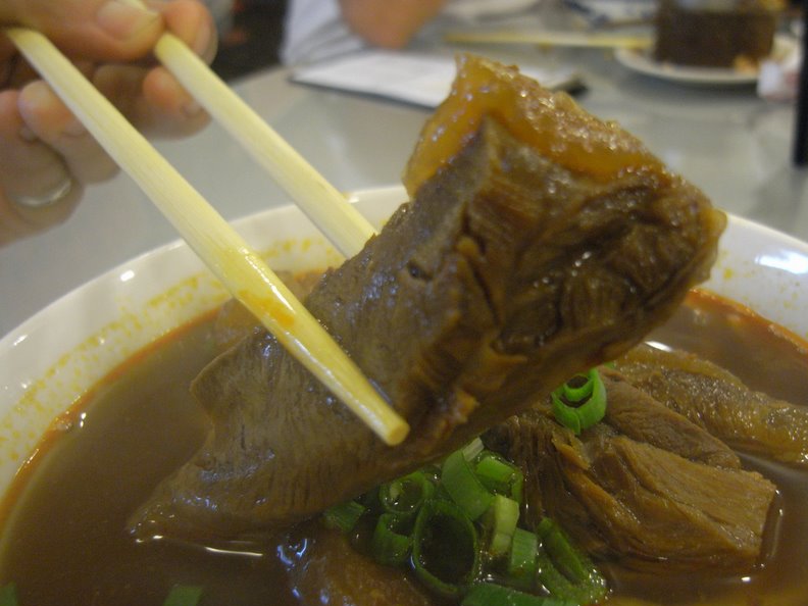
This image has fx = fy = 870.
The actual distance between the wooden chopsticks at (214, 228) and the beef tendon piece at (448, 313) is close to 57 mm.
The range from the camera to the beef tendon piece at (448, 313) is 119 mm.
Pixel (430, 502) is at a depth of 164 mm.
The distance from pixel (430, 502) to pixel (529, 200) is 70 mm.
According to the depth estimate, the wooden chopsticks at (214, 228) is 152 mm from the camera.
